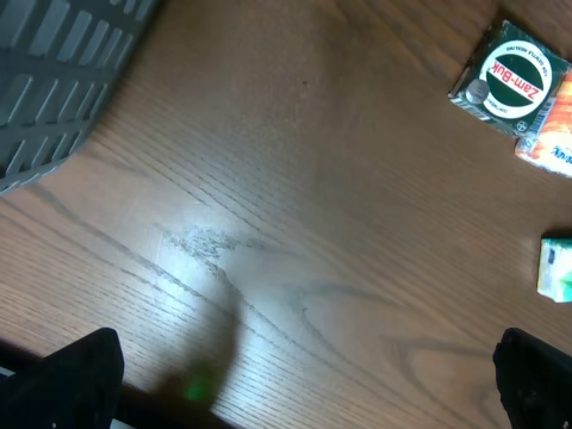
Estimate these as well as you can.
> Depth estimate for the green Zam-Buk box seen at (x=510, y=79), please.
Somewhere near 28.8cm.
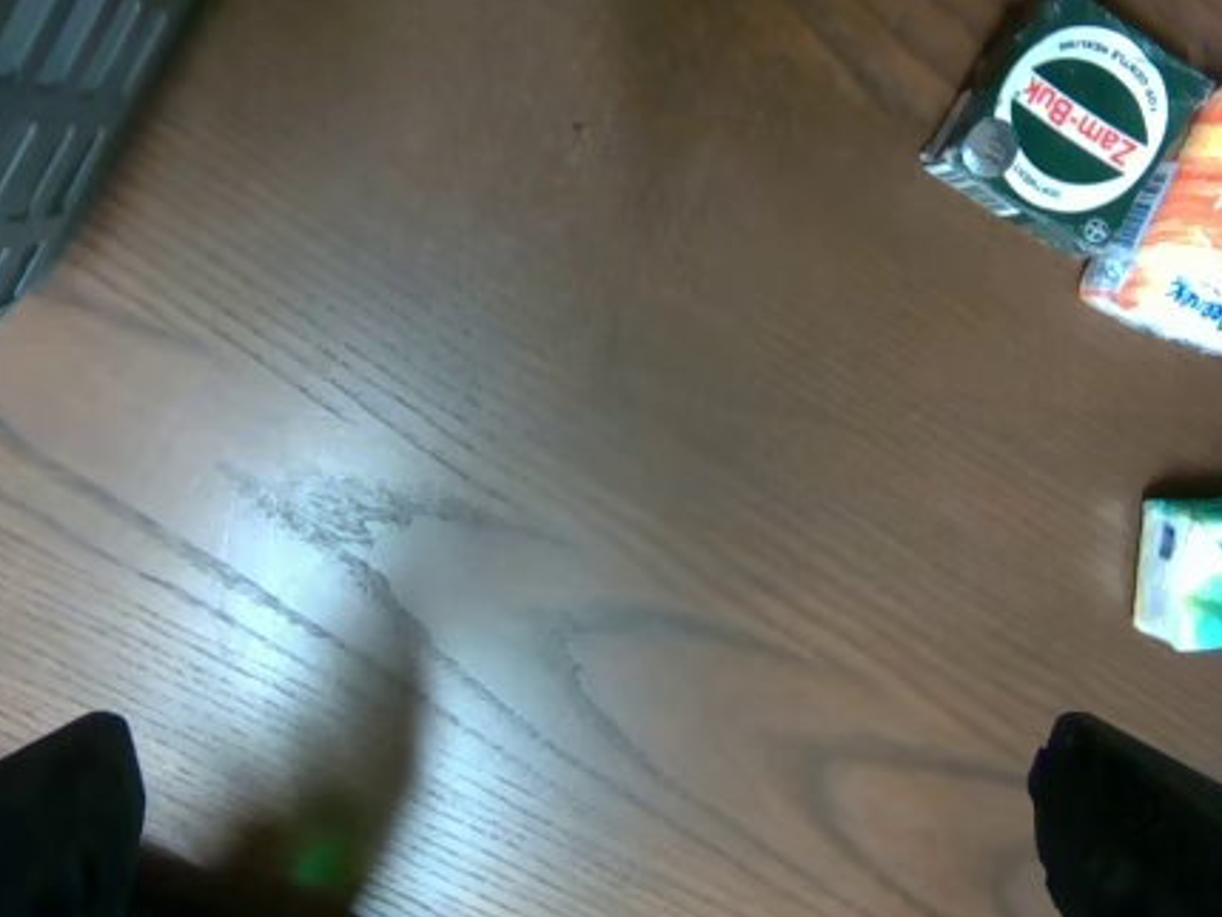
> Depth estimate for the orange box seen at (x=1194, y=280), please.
Somewhere near 29.5cm.
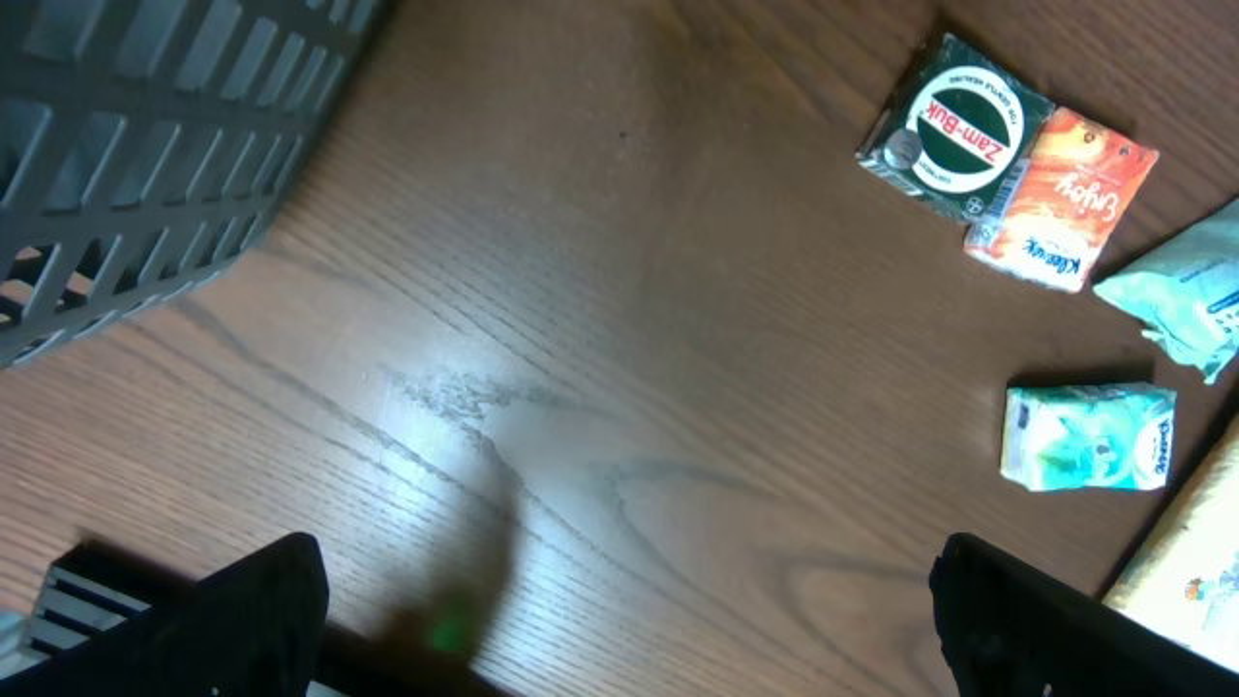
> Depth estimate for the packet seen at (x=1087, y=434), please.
Somewhere near 31.9cm.
